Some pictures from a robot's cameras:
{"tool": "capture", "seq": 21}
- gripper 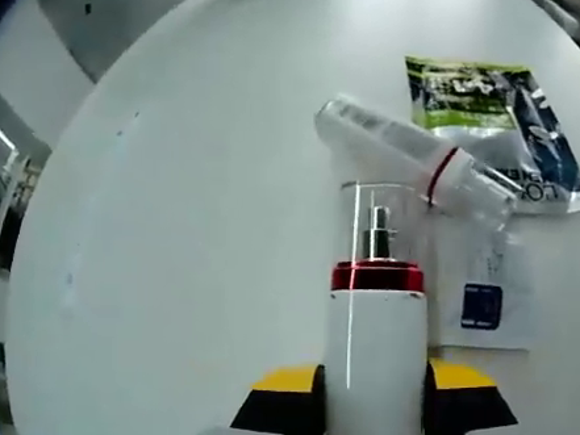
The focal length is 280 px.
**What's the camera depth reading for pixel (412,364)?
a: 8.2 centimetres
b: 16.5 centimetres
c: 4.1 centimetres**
a

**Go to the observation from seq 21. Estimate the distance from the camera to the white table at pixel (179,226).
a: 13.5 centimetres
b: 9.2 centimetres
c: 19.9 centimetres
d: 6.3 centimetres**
c

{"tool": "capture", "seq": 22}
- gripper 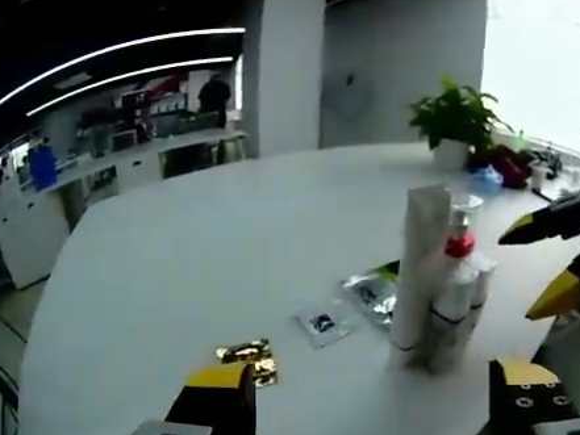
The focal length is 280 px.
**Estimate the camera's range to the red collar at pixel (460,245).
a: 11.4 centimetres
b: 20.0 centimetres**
b

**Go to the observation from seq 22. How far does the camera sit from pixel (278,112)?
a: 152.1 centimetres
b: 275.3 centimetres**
b

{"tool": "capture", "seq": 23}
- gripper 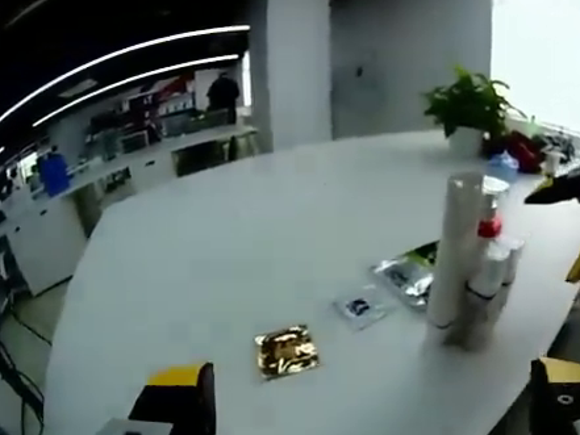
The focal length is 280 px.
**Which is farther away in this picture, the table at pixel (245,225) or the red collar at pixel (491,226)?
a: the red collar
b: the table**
b

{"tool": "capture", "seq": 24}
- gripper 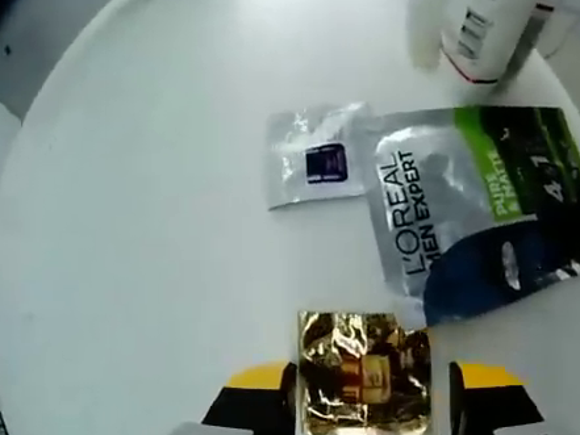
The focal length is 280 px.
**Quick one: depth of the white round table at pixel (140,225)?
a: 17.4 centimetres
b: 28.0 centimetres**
a

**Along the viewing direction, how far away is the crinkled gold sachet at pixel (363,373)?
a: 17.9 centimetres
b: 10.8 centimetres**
b

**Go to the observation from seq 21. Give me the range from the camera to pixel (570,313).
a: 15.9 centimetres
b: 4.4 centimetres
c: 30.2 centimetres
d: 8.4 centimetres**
d

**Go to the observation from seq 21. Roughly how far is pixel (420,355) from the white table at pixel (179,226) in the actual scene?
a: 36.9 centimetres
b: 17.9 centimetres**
b

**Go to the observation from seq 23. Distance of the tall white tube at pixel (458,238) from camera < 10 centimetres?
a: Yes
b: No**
b

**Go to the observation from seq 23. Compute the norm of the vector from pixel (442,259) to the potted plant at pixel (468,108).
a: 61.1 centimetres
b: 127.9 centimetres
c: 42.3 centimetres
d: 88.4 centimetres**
d

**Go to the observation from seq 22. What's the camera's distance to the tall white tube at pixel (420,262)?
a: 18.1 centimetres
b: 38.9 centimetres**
a

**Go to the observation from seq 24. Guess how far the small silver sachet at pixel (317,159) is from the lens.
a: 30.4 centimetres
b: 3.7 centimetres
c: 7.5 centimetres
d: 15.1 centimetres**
d

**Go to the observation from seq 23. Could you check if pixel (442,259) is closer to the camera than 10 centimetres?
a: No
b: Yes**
a

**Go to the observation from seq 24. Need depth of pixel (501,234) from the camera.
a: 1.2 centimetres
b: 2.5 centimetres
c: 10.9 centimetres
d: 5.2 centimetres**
c

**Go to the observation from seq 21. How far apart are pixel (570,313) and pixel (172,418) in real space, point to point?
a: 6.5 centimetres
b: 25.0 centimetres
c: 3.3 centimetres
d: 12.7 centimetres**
b

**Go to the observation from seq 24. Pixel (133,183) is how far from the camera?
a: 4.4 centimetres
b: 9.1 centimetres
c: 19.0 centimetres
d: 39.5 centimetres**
c

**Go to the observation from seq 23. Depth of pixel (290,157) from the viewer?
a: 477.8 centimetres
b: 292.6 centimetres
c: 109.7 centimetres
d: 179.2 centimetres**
c

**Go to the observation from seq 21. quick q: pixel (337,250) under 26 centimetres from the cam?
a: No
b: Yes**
b

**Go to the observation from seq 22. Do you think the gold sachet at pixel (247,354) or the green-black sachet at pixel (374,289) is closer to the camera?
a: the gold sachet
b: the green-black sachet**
a

